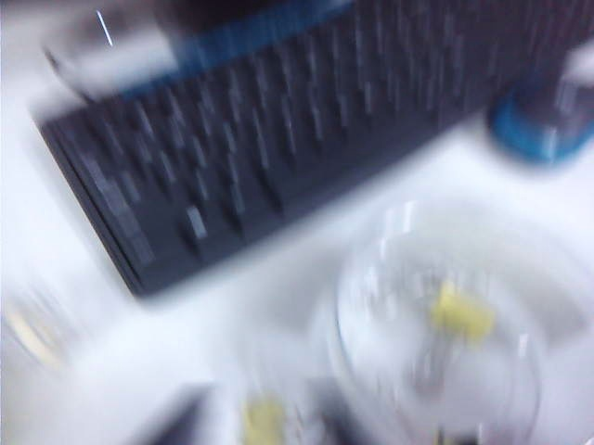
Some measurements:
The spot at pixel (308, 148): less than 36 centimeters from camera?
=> Yes.
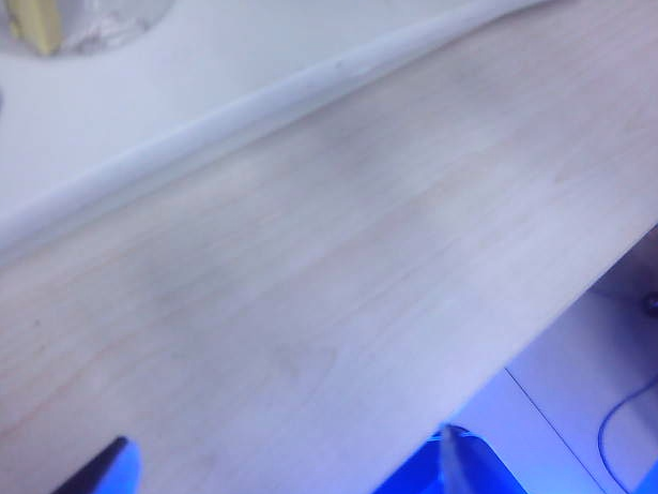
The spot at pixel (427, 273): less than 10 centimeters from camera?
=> No.
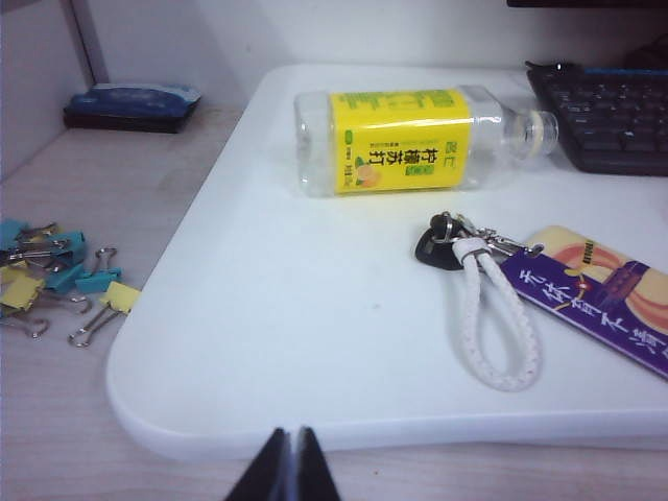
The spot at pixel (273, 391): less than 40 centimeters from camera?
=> Yes.
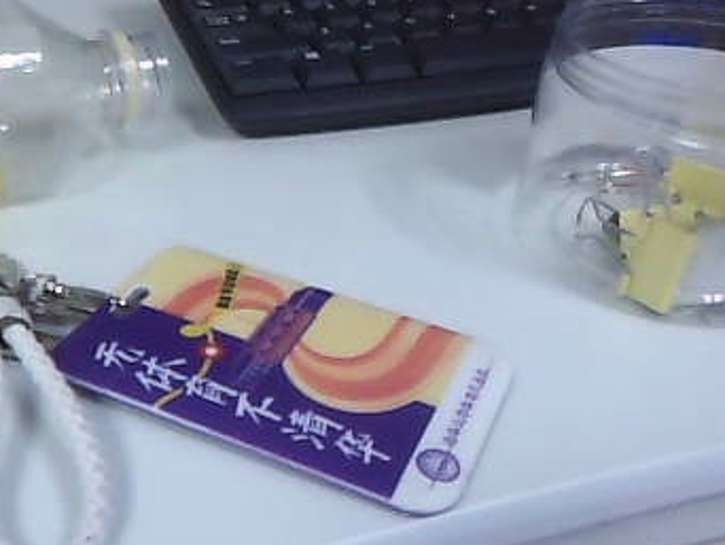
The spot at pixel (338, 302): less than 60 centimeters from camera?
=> Yes.
